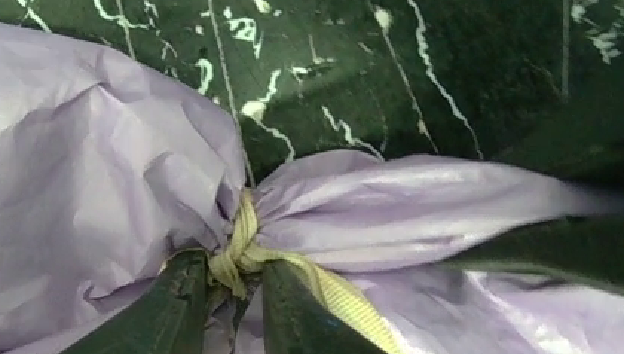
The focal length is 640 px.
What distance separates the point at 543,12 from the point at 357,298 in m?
0.09

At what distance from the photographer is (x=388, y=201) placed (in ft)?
0.47

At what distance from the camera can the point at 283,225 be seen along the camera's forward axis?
14.4cm

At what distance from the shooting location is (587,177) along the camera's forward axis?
0.411ft

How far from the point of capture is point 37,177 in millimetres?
141

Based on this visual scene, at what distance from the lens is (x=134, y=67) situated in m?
0.14

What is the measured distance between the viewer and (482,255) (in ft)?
0.48

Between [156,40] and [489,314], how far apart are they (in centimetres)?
10.6

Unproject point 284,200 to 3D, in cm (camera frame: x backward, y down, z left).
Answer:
(-14.9, 0.5, 0.7)

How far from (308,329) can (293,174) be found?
7.0 cm

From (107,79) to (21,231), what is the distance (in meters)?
0.04

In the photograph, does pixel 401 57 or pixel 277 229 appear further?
pixel 401 57

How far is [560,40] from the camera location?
0.18 metres

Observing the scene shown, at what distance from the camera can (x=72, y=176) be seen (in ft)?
0.48

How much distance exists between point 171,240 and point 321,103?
5.3 centimetres

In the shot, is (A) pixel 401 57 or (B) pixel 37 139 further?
(A) pixel 401 57

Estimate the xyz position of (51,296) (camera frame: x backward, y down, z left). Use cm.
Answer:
(-14.7, 2.9, 6.2)

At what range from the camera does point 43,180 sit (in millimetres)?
142

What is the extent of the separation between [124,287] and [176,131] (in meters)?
0.04

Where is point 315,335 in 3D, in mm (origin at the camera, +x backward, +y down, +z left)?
(-95, 23, 0)
